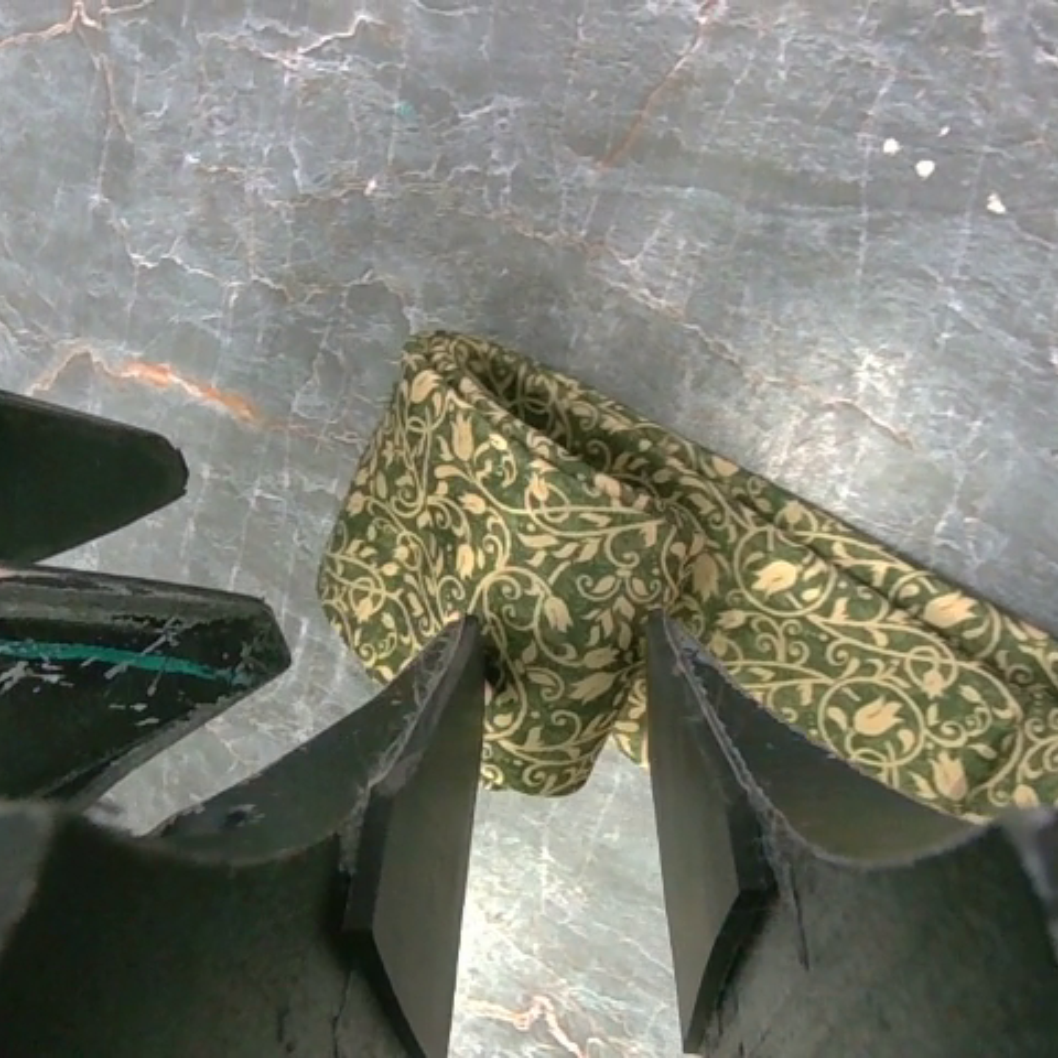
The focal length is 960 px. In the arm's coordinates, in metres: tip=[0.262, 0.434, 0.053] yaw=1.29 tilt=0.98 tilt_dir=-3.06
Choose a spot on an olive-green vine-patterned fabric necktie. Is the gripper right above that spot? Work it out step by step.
Olive-green vine-patterned fabric necktie: at (541, 516)
Going straight down, the gripper lands at: (562, 639)
Error right in the picture ≈ -0.001 m
Error up in the picture ≈ 0.018 m
Picture right, in the arm's axes = (cos(yaw), sin(yaw)) = (cos(1.29), sin(1.29)) = (0.277, 0.961)
Picture up, in the arm's axes = (-sin(yaw), cos(yaw)) = (-0.961, 0.277)
Move = error right × picture right + error up × picture up = -0.001 × (0.277, 0.961) + 0.018 × (-0.961, 0.277) = (-0.018, 0.004) m
Target = tip + move = (0.262, 0.434) + (-0.018, 0.004) = (0.244, 0.438) m
Length of the move = √((-0.018)² + 0.004²) = 0.018 m
Lined up (within 0.02 m)? 0.018 < 0.02, so yes
